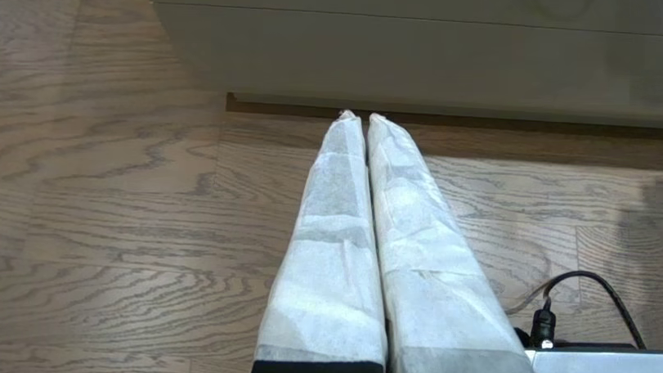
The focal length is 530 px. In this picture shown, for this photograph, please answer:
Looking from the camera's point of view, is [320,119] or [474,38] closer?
[474,38]

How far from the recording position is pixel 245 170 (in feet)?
3.08

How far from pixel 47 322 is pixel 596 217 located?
94.8 cm

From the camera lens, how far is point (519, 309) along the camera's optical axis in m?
0.89

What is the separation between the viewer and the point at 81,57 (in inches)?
38.63

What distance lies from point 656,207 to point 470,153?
1.113 feet

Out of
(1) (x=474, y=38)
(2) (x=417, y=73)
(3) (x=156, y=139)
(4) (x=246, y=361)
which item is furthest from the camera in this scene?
(3) (x=156, y=139)

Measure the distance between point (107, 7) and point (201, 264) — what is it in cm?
54.0

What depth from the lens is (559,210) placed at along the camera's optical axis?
94.4 cm

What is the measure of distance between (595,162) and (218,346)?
733 mm

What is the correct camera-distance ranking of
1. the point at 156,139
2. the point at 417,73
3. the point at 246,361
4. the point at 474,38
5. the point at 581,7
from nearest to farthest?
the point at 581,7, the point at 474,38, the point at 417,73, the point at 246,361, the point at 156,139

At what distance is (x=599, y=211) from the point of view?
94.7cm

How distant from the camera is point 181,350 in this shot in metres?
0.86

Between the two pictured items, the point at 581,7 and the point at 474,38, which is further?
the point at 474,38

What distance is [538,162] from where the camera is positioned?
0.96 metres

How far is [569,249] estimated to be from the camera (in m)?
0.93

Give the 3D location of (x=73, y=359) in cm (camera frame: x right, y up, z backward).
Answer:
(-41.6, -27.9, -85.4)

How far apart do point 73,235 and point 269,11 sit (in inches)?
21.56

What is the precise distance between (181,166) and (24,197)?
0.28 metres

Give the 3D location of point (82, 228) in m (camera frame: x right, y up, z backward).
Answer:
(-0.429, -0.072, -0.903)

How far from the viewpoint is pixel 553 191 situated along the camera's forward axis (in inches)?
37.49

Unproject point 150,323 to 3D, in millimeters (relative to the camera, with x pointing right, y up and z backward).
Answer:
(-298, -224, -872)
